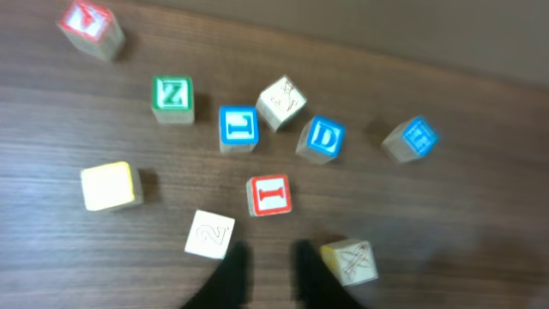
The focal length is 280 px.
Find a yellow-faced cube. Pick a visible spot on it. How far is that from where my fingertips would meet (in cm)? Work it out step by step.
Where the fingertips would meet: pixel (272, 253), depth ≈ 9.5 cm
Yellow-faced cube: pixel (111, 184), depth ≈ 19.7 cm
Forward = object depth - fingertip depth = 19.7 - 9.5 = 10.2 cm
Right of the fingertips ≈ -11.5 cm
Down from the fingertips ≈ -1.3 cm
Distance = sqrt(forward^2 + right^2 + down^2) = sqrt(10.2^2 + (-11.5)^2 + (-1.3)^2) = 15.4 cm
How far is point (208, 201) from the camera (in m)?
0.237
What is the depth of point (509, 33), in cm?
27.8
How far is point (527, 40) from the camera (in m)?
0.285
